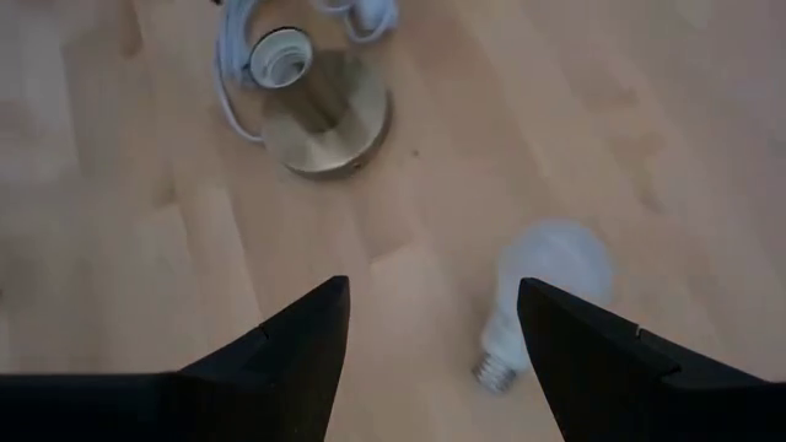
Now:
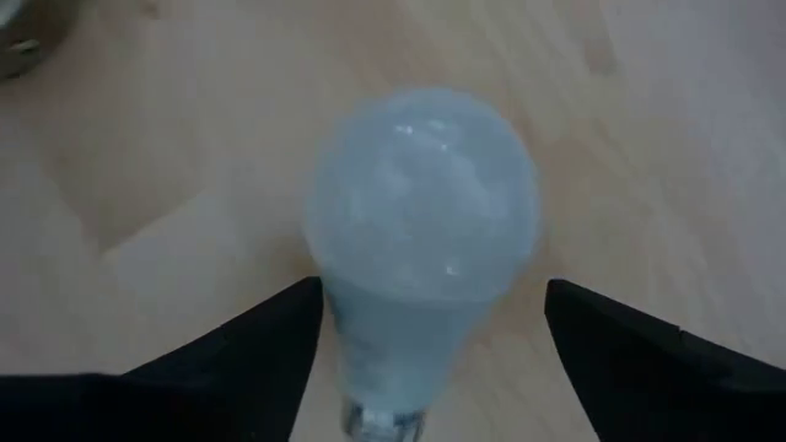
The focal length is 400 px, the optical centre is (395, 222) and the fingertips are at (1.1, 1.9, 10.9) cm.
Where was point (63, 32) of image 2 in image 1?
[372, 160]
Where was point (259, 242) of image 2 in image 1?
[451, 278]
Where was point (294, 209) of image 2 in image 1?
[472, 261]
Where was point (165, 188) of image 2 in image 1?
[407, 237]
